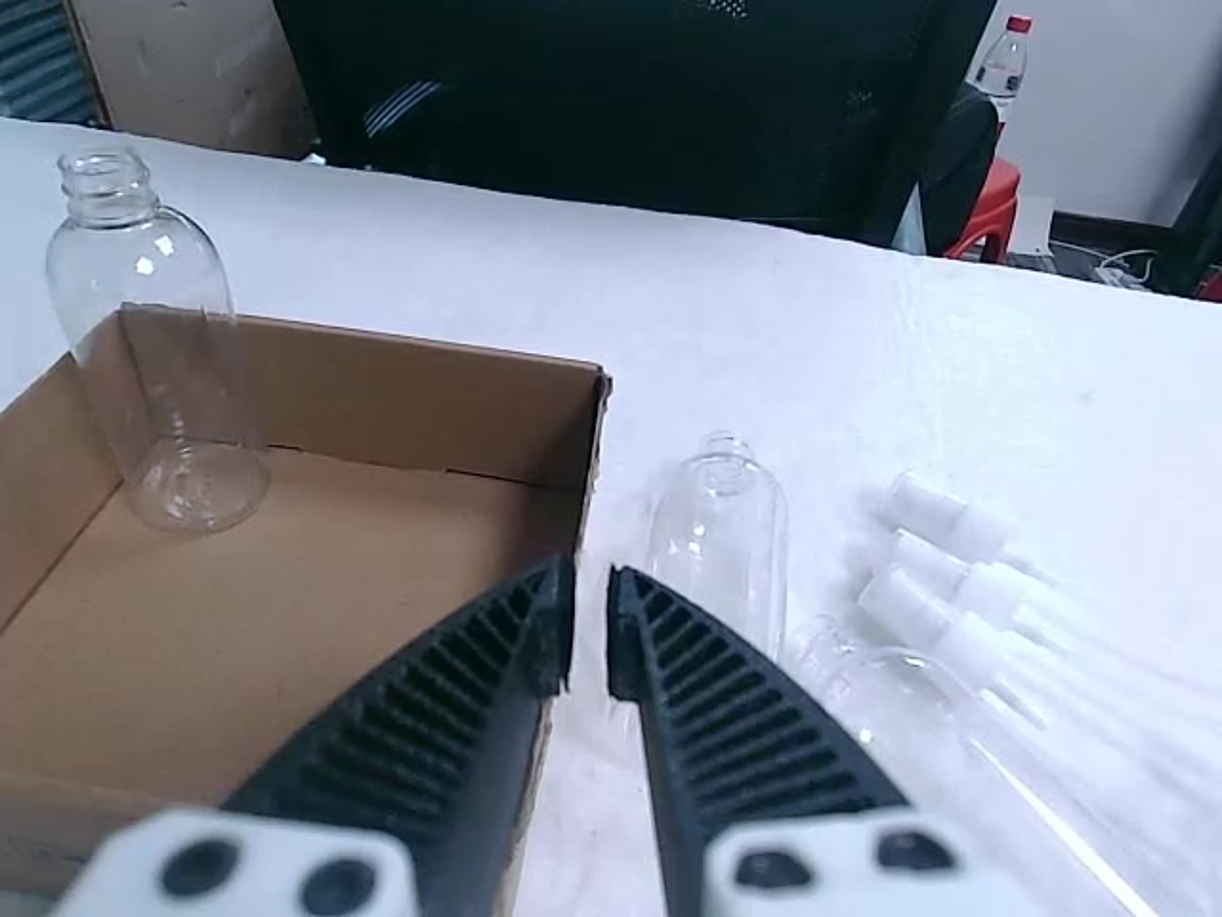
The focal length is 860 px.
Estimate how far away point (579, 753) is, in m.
0.224
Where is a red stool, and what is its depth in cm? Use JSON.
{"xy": [990, 224], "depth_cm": 137.0}
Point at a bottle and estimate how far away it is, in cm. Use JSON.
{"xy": [138, 285], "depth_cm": 21.4}
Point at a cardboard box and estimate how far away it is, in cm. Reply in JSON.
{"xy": [163, 658], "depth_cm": 22.9}
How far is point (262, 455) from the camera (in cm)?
27.2
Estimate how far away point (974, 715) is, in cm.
24.1
